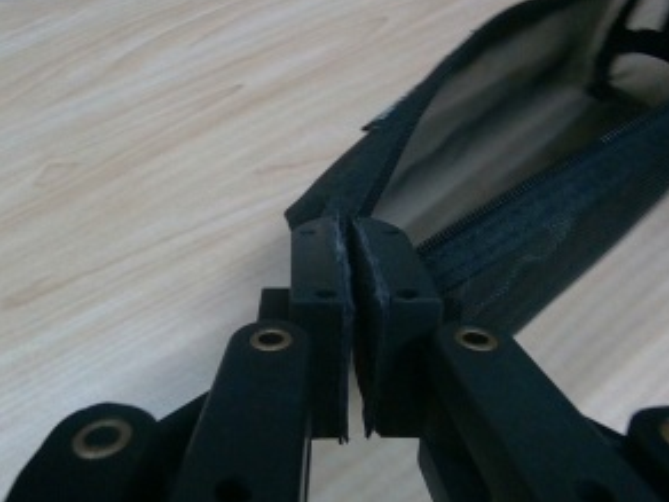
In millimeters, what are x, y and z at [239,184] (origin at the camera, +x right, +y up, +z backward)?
(-43, 30, -222)

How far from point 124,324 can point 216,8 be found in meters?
0.21

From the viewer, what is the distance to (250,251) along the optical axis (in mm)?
203

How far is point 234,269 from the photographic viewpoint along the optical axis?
198 mm

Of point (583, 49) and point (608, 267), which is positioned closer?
point (608, 267)

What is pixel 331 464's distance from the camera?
160 millimetres

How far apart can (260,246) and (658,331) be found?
15.2 centimetres

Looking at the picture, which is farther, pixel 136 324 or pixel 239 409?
pixel 136 324

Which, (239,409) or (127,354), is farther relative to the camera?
(127,354)

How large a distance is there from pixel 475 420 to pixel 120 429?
0.142ft

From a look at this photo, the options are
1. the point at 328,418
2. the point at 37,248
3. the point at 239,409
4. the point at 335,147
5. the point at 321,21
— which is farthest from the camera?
the point at 321,21

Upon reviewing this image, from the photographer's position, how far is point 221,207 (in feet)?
0.70

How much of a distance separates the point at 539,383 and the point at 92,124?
243 millimetres

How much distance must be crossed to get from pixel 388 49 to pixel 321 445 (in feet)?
0.69

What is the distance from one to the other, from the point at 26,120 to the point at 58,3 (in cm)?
10.8

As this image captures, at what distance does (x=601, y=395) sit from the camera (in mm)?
175

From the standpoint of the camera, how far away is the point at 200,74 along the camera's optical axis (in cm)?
26.3

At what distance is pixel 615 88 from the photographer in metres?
0.25

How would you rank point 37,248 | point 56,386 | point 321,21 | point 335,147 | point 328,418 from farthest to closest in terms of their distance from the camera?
point 321,21 → point 335,147 → point 37,248 → point 56,386 → point 328,418

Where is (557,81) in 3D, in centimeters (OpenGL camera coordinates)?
(10.6, 8.1, -24.3)

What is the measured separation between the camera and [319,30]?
28.4 centimetres

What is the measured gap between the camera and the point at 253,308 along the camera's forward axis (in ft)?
0.62

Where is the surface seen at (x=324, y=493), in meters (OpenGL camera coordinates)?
(-0.004, -0.075, -0.155)
